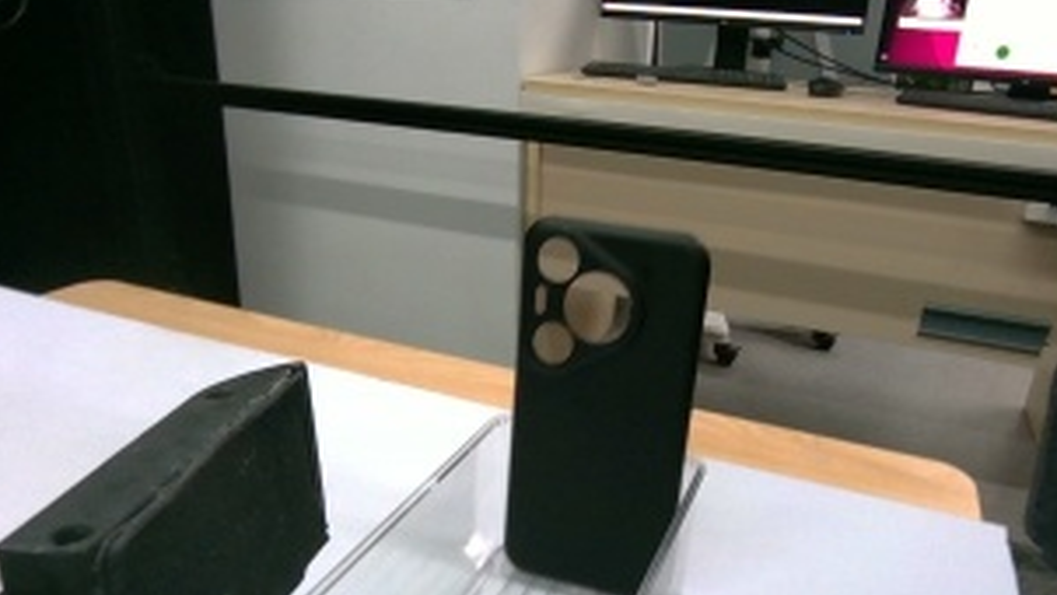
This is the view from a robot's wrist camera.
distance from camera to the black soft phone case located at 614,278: 300 mm
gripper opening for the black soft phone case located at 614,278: 74 mm
